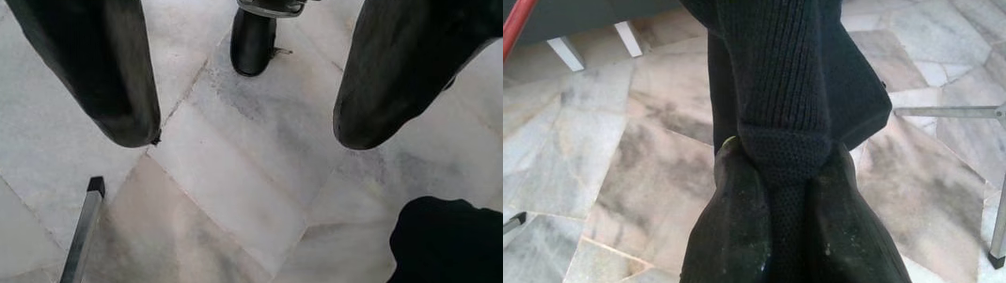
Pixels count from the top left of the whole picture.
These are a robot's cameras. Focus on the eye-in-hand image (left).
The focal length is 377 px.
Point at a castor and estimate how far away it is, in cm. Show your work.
Position in the image: (250, 40)
Edges: (231, 42), (273, 42)
Apparent span = 273 - 231 = 42 px
Real span ≈ 6.8 cm
Distance from the camera = focal length * real span / apparent span = 377 * 6.8 / 42 = 61.0 cm
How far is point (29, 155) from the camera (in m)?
0.64
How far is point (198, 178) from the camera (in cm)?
64.0
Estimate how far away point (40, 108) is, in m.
0.63
